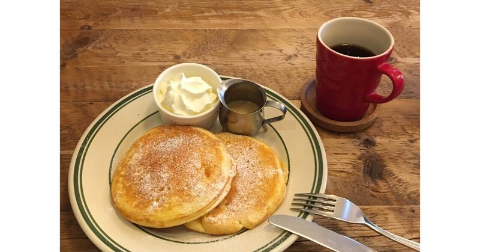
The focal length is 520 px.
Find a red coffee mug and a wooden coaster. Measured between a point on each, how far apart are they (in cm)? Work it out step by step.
Red coffee mug: at (353, 70), depth ≈ 51.2 cm
Wooden coaster: at (330, 122), depth ≈ 55.5 cm
Gap in the image plane ≈ 5.3 cm
Depth gap = 55.5 - 51.2 = 4.3 cm
Straight-line distance = √(gap in the image plane² + depth gap²) = √(5.3² + 4.3²) = 6.8 cm
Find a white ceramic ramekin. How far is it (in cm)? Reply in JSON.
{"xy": [189, 72], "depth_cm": 55.8}
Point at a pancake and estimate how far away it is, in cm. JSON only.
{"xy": [172, 177], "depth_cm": 47.4}
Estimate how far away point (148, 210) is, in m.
0.458
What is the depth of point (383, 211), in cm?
49.8
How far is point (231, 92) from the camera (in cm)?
55.0
